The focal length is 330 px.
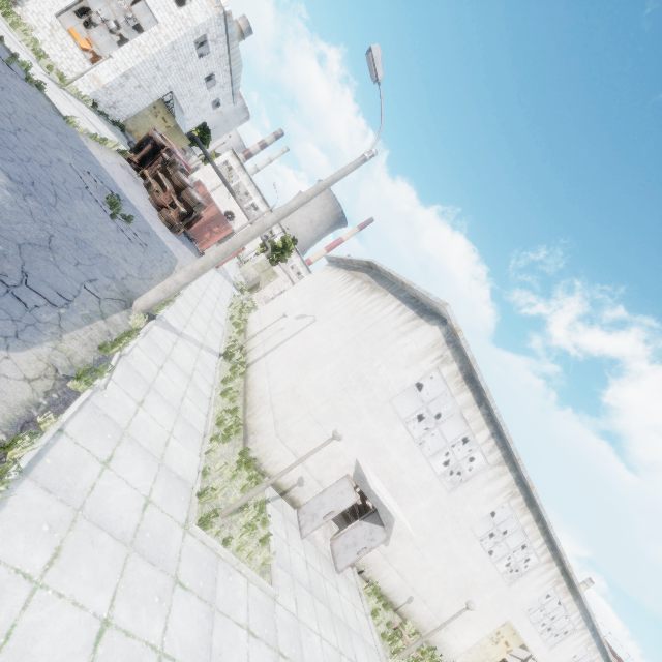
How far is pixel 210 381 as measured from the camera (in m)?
12.1

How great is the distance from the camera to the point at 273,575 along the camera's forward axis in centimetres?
801

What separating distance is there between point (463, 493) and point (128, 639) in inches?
499

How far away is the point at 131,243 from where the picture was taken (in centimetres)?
1350

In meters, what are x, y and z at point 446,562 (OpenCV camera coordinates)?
(5.14, 10.30, 14.74)

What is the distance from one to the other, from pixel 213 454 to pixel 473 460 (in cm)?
2403

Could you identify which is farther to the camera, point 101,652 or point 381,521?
point 381,521

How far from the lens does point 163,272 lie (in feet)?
49.0

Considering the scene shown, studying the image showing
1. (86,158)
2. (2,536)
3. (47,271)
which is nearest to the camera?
(2,536)

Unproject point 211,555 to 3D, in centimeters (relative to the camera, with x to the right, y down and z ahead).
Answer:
(-239, 451, 663)

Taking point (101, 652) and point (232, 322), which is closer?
point (101, 652)

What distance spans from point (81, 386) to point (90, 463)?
1.47 meters

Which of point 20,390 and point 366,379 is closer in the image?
point 20,390

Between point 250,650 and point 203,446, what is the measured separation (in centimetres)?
433

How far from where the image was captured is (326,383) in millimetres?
11602

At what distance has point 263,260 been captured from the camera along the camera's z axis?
37781mm

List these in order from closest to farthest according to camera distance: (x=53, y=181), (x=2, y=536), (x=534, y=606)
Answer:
(x=2, y=536) → (x=53, y=181) → (x=534, y=606)

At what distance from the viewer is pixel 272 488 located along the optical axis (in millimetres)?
11227

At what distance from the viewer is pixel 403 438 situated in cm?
1198

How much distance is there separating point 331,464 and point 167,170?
2223cm

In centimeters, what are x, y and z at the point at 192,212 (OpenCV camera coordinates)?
(-889, -763, 2131)

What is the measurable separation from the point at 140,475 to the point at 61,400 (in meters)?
1.92

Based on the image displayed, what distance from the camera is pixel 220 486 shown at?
793cm
